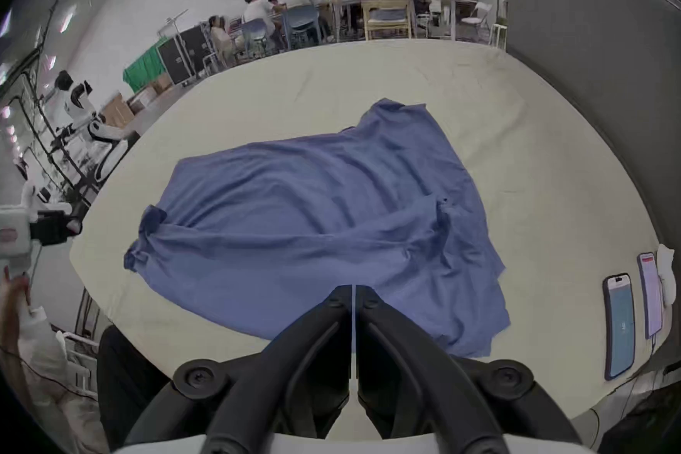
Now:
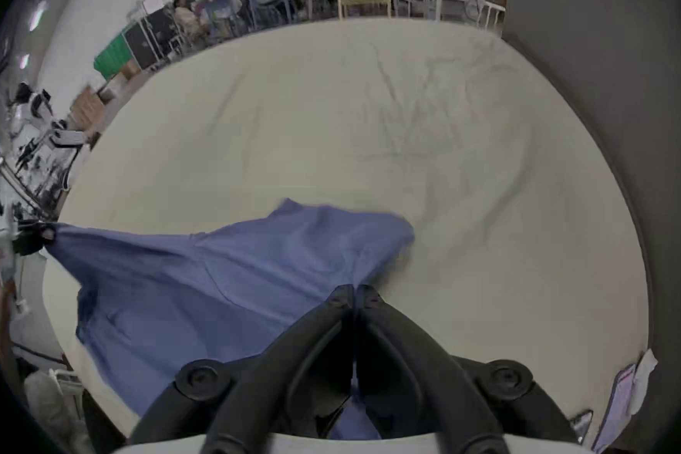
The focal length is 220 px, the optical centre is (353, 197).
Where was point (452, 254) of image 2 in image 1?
[481, 151]
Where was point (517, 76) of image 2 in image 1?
[517, 75]
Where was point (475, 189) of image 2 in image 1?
[489, 126]
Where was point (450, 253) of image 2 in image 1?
[480, 151]
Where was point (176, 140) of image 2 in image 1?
[261, 108]
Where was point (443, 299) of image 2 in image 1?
[481, 170]
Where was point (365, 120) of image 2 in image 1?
[415, 95]
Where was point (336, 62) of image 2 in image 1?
[385, 66]
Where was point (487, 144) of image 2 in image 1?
[495, 108]
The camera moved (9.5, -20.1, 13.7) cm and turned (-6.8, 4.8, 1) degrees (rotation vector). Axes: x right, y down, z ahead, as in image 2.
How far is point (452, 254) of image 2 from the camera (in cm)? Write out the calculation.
Match in image 1: (481, 151)
Lens distortion: too large to triangulate
Depth by eye ≈ 23.3 cm
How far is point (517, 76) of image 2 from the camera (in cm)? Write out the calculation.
Match in image 1: (517, 75)
Lens distortion: too large to triangulate
Depth by eye ≈ 45.5 cm
